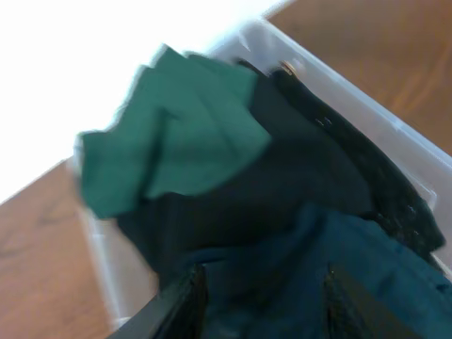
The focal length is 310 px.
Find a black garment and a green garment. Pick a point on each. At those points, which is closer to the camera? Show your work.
Black garment: pixel (403, 217), depth ≈ 23.6 cm
Green garment: pixel (185, 137), depth ≈ 26.3 cm
Depths: 23.6 < 26.3
Closer: black garment
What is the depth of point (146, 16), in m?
0.482
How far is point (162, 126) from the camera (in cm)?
26.9
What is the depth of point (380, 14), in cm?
51.8
